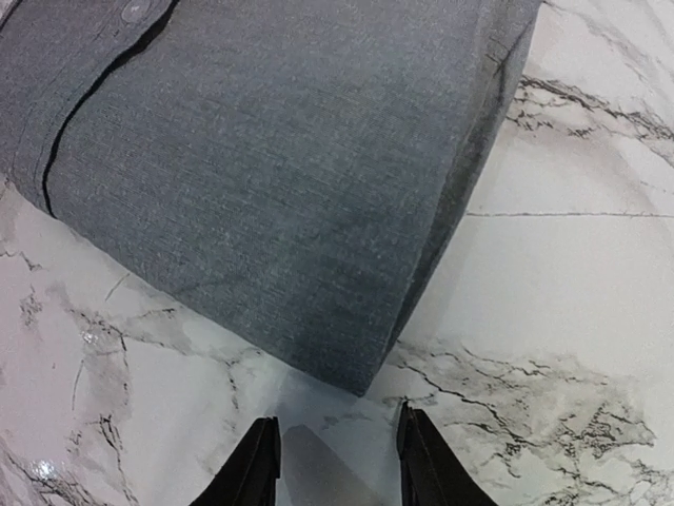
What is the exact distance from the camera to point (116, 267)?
0.364 feet

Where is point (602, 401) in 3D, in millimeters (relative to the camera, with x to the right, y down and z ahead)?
(92, 50, 90)

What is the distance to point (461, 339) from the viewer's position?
98 mm

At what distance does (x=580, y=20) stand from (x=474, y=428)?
16.7cm

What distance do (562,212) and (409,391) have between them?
74mm

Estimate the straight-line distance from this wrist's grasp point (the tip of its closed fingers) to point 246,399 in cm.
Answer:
2.8

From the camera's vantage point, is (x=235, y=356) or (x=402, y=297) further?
(x=235, y=356)

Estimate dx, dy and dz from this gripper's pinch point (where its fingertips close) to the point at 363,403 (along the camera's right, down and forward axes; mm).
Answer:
(9, -8, 5)

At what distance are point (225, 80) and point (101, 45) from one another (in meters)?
0.057

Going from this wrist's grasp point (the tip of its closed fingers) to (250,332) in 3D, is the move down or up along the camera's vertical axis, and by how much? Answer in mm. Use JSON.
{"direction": "up", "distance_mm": 32}

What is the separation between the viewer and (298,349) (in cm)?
8.5

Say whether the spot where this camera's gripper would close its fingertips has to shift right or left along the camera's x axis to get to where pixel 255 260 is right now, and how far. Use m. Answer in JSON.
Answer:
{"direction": "left", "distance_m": 0.018}

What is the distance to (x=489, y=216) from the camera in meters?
0.102

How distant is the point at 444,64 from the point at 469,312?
0.228ft

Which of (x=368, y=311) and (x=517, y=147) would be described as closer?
(x=368, y=311)

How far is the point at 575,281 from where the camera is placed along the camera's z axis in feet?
0.318

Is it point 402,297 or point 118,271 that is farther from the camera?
point 118,271

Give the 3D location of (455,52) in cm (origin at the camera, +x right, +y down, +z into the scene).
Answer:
(3.5, -5.4, 8.6)

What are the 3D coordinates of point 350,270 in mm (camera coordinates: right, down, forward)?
(5, 5, 83)

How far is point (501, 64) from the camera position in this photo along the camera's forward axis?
91 millimetres

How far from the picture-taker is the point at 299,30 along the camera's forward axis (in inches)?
3.55

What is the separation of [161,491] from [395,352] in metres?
0.096

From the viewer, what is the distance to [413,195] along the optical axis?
0.271 feet

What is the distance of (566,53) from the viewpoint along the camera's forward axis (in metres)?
0.107

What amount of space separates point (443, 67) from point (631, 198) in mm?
85
